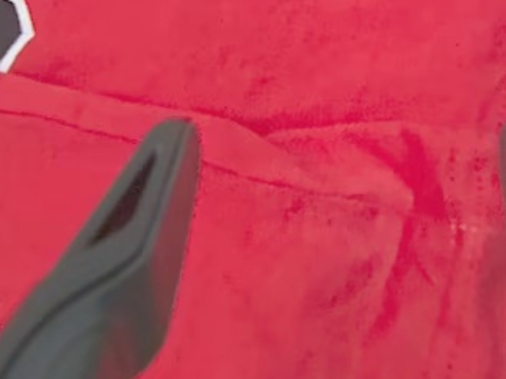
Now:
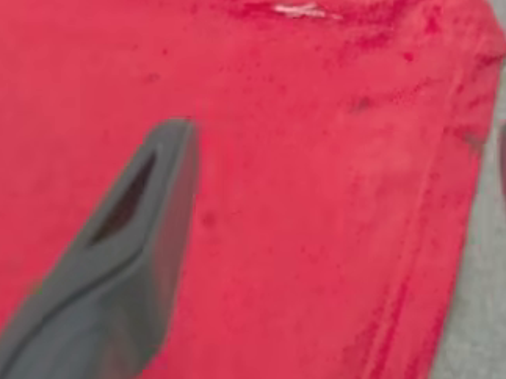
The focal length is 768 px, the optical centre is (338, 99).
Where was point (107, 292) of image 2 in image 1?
on the gripper
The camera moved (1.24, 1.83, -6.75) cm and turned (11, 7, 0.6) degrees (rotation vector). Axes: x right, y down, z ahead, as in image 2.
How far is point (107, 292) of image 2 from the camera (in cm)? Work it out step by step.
Match in image 1: it moves with the camera, so can't triangulate
Depth ≈ 7.9 cm
